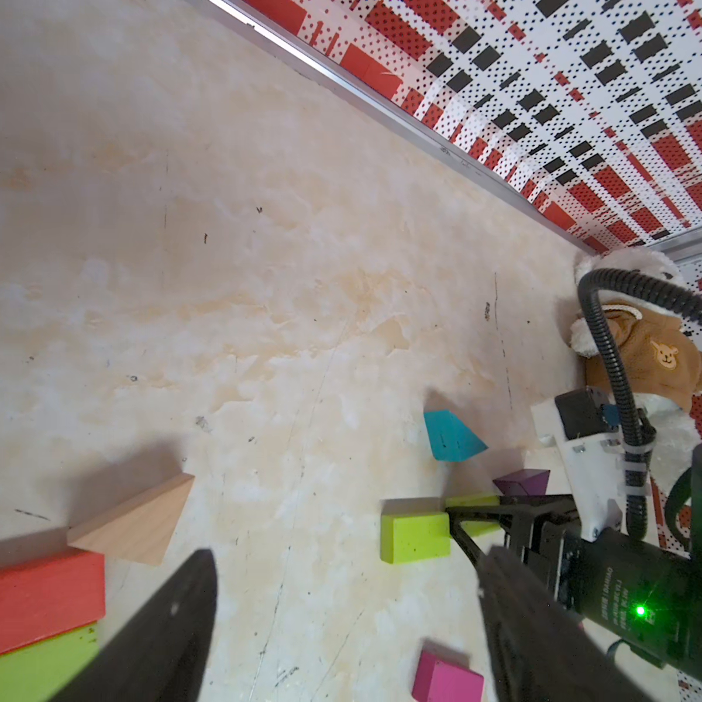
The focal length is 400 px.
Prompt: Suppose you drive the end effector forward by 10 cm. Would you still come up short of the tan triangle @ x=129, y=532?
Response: no

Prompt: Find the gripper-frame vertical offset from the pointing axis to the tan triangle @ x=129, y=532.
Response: down by 6.6 cm

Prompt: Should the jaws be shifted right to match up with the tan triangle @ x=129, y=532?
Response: no

